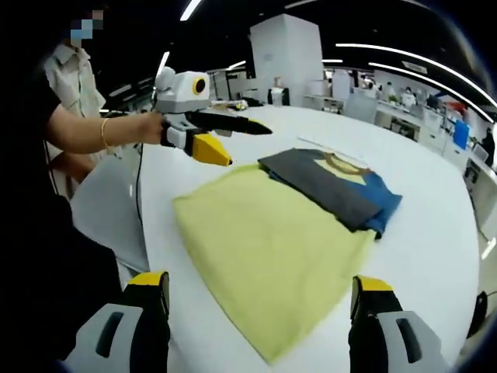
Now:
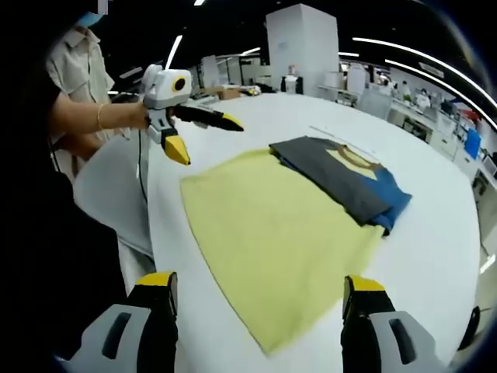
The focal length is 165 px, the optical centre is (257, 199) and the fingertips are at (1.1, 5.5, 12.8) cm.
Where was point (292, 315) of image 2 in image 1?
[290, 323]
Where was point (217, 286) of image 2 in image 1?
[213, 299]
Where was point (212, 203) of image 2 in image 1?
[205, 221]
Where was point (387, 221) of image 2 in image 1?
[379, 224]
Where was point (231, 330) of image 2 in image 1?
[230, 340]
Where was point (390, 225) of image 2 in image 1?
[382, 228]
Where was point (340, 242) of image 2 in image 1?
[333, 249]
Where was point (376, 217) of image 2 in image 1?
[367, 221]
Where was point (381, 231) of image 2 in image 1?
[373, 235]
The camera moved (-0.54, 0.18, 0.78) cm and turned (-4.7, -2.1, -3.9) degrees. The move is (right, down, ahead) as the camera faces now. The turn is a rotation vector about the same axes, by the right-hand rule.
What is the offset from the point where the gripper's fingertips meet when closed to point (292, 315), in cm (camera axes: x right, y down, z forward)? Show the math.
In image 1: (290, 323)
Lens distortion: too large to triangulate
Estimated depth ~ 14.9 cm
Right of the camera ~ 3.9 cm
Down from the camera ~ 13.1 cm
Offset = (right, down, depth) - fingertips = (3.9, 13.1, 14.9) - (1.1, 5.5, 12.8) = (2.8, 7.6, 2.1) cm
Between the fingers? no
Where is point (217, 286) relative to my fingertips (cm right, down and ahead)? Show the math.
In image 1: (213, 299)
Lens distortion: too large to triangulate
Estimated depth ~ 18.4 cm
Right of the camera ~ -5.1 cm
Down from the camera ~ 11.0 cm
Offset = (right, down, depth) - fingertips = (-5.1, 11.0, 18.4) - (1.1, 5.5, 12.8) = (-6.2, 5.5, 5.6) cm
Between the fingers? no
